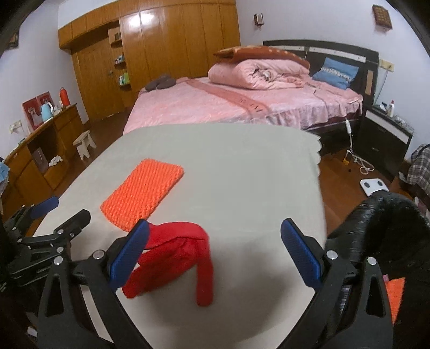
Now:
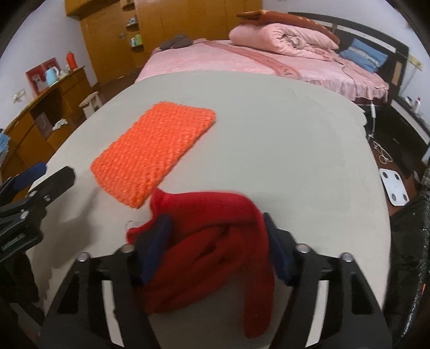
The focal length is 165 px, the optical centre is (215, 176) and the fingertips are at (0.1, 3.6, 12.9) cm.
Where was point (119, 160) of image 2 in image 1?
[121, 203]
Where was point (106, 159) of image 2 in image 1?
[112, 202]
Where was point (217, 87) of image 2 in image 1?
[188, 141]
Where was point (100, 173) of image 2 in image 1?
[109, 212]
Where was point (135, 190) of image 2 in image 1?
[132, 222]
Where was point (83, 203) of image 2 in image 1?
[99, 235]
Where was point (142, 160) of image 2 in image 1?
[136, 204]
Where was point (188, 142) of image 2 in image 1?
[164, 190]
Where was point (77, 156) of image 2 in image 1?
[87, 198]
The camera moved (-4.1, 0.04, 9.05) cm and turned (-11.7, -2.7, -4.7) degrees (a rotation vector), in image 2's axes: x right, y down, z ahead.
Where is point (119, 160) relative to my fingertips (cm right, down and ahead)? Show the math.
Match in image 1: (121, 203)
Lens distortion: too large to triangulate
Estimated depth ≈ 15.6 cm
Right of the camera ≈ -10.3 cm
Down from the camera ≈ -1.7 cm
Offset = (right, down, depth) - fingertips = (-10.3, -1.7, 15.6) - (0.1, 3.6, 12.9) = (-10.4, -5.3, 2.7) cm
Is that point where the fingertips would close? no
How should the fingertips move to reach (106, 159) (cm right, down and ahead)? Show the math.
Match in image 1: (112, 202)
Lens distortion: too large to triangulate
Estimated depth ≈ 15.7 cm
Right of the camera ≈ -12.3 cm
Down from the camera ≈ -1.9 cm
Offset = (right, down, depth) - fingertips = (-12.3, -1.9, 15.7) - (0.1, 3.6, 12.9) = (-12.4, -5.5, 2.8) cm
Is that point where the fingertips would close? no
